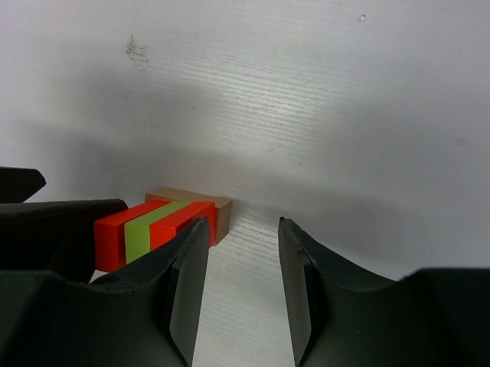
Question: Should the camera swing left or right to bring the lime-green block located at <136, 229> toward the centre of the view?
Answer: left

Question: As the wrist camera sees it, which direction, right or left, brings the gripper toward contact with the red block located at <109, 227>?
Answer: left

